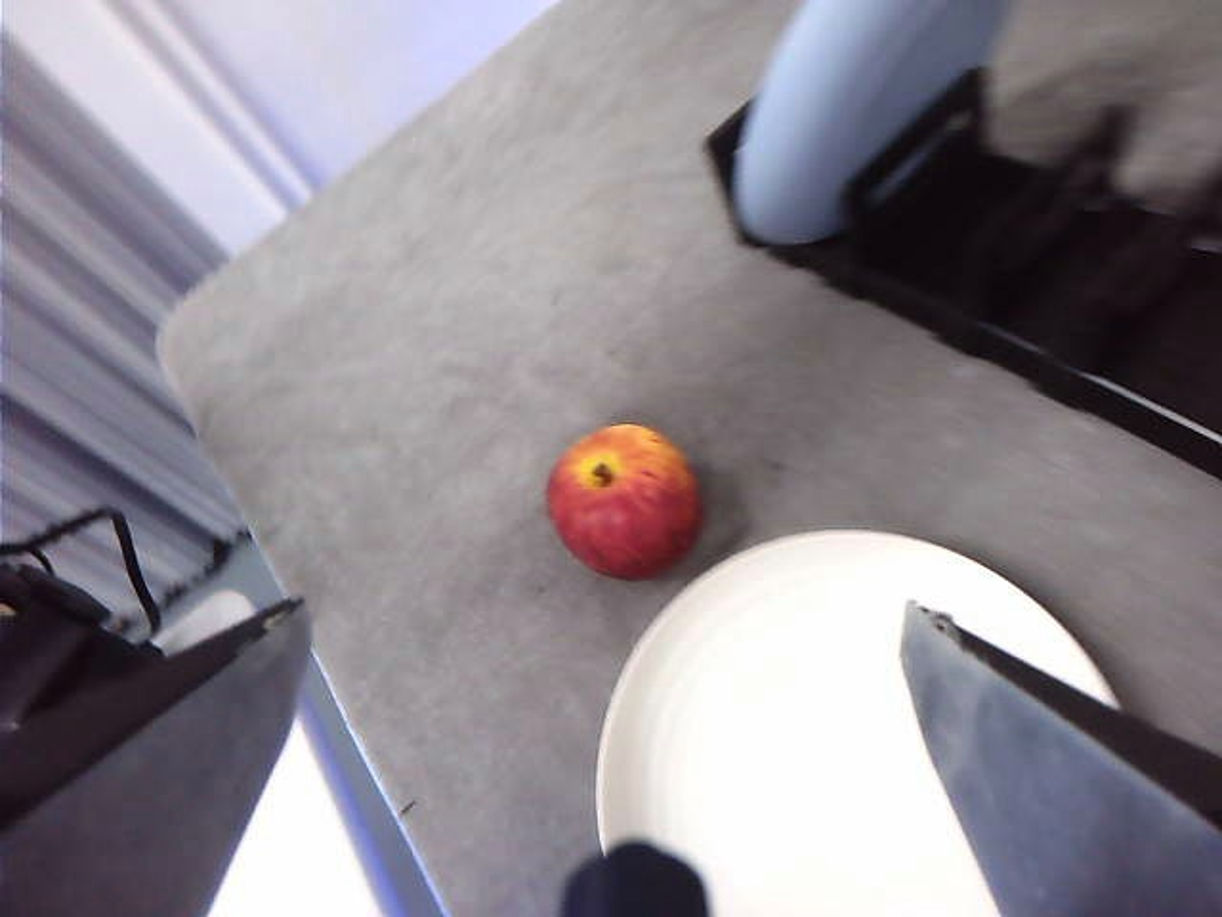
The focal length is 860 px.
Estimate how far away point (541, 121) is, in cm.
71.5
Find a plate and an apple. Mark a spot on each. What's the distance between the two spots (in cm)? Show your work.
Plate: at (760, 753), depth ≈ 36.7 cm
Apple: at (621, 486), depth ≈ 39.7 cm
Offset in the image plane ≈ 12.8 cm
Depth offset = 39.7 − 36.7 = 3.0 cm
Total distance = √(offset in the image plane² + depth offset²) = √(12.8² + 3.0²) = 13.1 cm
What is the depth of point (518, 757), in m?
0.41
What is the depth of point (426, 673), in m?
0.45
